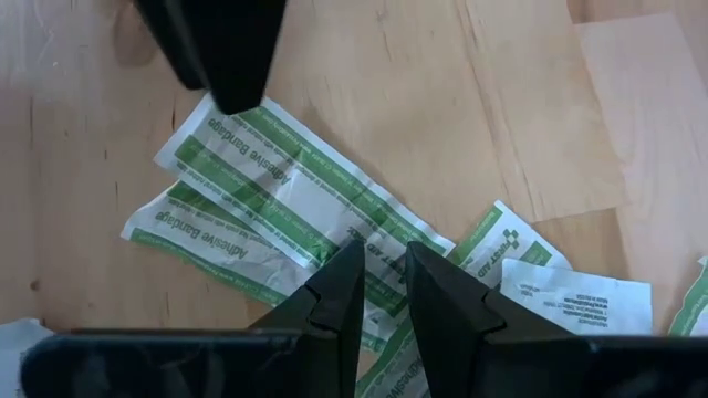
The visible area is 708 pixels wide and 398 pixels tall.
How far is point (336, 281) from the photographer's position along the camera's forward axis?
0.257 feet

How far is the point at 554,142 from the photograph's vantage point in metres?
0.106

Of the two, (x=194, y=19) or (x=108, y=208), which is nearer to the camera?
(x=194, y=19)

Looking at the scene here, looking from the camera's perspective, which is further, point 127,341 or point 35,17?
point 35,17

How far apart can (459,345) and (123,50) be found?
0.109 m

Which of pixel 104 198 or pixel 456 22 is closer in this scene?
pixel 104 198

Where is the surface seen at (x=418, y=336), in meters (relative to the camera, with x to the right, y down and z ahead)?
(0.016, 0.035, 0.092)

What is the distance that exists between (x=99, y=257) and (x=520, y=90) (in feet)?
0.395

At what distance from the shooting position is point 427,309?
0.085 metres

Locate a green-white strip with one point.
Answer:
(267, 166)

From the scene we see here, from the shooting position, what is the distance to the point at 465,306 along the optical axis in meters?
0.067

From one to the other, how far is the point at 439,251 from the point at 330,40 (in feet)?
0.222

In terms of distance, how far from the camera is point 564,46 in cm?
10.9

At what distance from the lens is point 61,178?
0.085 meters

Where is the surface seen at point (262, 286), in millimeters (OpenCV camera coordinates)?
(-23, 21, 87)

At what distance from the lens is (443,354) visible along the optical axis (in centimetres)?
7.6

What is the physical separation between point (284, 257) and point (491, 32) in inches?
3.53

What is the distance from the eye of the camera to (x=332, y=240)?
9.1 centimetres
